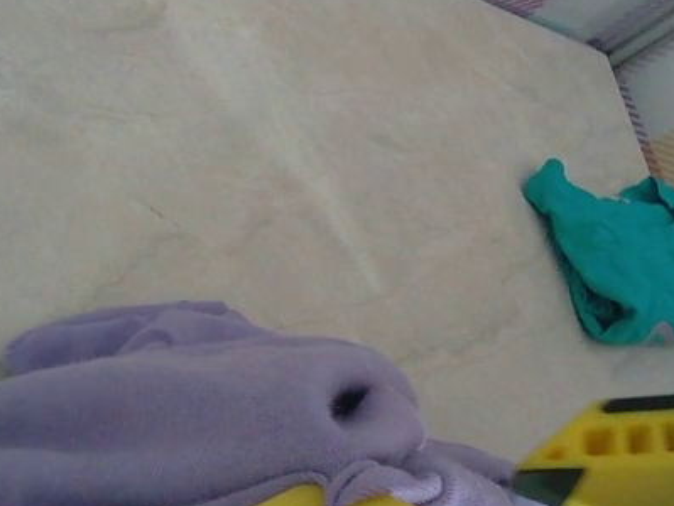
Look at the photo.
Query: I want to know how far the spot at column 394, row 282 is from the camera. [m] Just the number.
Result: 0.422
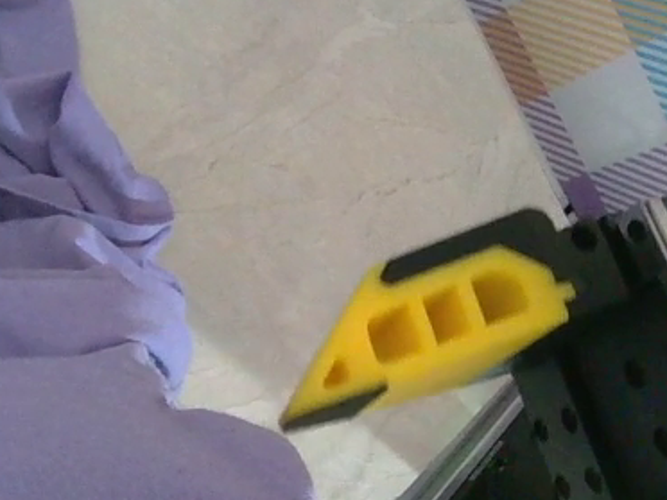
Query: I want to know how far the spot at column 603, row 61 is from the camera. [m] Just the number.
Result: 0.647
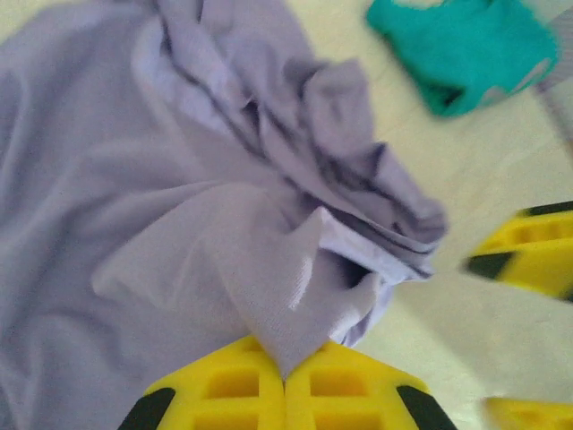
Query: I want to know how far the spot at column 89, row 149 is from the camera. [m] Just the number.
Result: 0.214
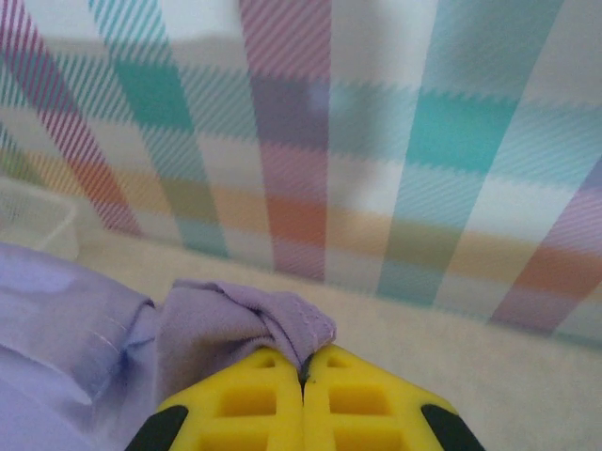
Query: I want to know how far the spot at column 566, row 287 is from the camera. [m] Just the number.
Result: 0.479
